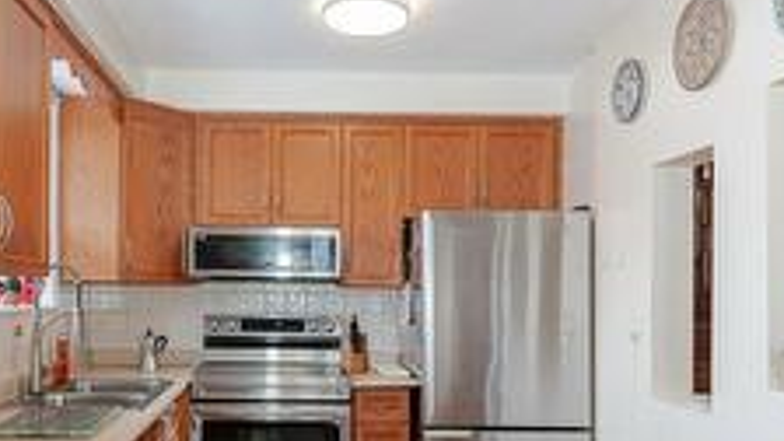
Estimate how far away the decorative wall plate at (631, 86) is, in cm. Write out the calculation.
Edge pixels: (631, 57), (626, 124)
True size: about 26.8 cm
Size in pixels = sqrt((631 - 626)^2 + (124 - 57)^2) = 67 px
Focal length: about 790 px
Distance from the camera = focal length * true size / size in pixels = 790 * 26.8 / 67 = 316.0 cm
